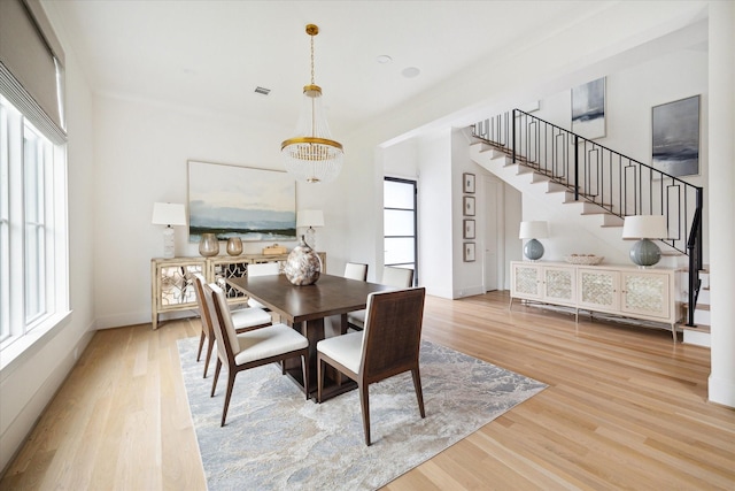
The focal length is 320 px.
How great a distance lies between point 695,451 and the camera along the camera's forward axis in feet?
5.67

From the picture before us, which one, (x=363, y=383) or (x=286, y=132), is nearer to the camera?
(x=363, y=383)

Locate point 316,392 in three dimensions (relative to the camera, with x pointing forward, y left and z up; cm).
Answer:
(236, 37, -107)

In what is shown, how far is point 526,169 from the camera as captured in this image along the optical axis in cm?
554

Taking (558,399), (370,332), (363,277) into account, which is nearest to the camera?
(370,332)

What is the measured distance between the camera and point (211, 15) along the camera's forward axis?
267cm

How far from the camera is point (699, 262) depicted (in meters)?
3.68

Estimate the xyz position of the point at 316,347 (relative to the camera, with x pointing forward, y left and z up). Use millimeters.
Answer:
(2436, 383, -767)

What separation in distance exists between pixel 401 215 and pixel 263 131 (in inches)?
119

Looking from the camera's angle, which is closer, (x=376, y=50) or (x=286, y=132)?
(x=376, y=50)

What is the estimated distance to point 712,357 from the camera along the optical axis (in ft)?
7.43

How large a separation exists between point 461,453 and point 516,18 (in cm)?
328

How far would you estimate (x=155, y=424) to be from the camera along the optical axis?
203cm

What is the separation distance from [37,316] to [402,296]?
282 cm

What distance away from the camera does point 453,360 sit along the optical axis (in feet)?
9.89

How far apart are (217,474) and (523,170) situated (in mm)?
5678

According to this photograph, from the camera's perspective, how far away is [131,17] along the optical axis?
8.78ft

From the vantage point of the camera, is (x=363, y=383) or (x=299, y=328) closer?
(x=363, y=383)

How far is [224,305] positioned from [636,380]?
3141 millimetres

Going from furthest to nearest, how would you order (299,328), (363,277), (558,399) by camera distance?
(363,277), (299,328), (558,399)

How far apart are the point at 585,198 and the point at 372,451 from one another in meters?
5.38

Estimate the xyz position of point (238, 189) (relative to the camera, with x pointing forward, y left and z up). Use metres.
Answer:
(4.88, 1.94, 0.85)

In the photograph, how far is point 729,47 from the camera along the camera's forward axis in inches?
83.8
